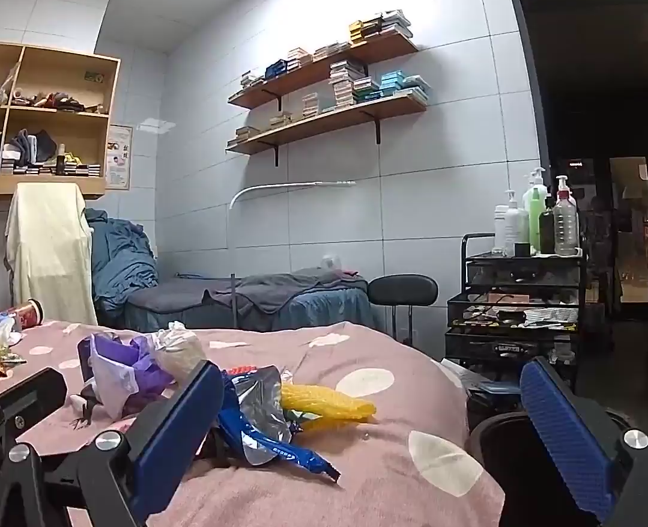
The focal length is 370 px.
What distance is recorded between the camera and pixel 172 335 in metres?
0.335

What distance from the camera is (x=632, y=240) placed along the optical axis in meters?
2.882

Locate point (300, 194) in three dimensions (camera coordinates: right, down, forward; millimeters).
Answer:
(-131, -373, 1988)

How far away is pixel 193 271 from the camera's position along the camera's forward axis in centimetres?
273.1

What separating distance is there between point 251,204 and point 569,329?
1926mm

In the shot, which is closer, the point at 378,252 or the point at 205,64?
the point at 378,252

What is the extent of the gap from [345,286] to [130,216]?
7.869 ft

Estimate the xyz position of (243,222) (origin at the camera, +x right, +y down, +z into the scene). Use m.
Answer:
(-0.514, -0.260, 2.309)

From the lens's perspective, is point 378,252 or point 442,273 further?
point 378,252

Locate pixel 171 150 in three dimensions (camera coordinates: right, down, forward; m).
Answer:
(-1.358, -0.969, 2.946)

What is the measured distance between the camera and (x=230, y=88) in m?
2.388

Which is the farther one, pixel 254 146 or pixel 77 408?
pixel 254 146

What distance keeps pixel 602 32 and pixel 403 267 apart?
5.420 ft

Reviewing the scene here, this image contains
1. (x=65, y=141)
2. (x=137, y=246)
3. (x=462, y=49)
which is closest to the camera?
(x=462, y=49)

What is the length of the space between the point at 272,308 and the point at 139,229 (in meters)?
2.068

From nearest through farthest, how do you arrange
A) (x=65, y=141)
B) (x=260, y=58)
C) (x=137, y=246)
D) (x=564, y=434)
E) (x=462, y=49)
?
1. (x=564, y=434)
2. (x=462, y=49)
3. (x=65, y=141)
4. (x=260, y=58)
5. (x=137, y=246)

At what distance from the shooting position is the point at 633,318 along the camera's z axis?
9.219 ft

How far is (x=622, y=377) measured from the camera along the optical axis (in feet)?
5.686

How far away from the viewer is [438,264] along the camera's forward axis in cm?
151.6

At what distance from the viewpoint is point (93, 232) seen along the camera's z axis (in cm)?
233.8

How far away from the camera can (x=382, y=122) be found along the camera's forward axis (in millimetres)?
1645

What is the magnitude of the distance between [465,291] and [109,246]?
2.390 metres

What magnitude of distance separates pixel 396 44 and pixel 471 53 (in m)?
0.346
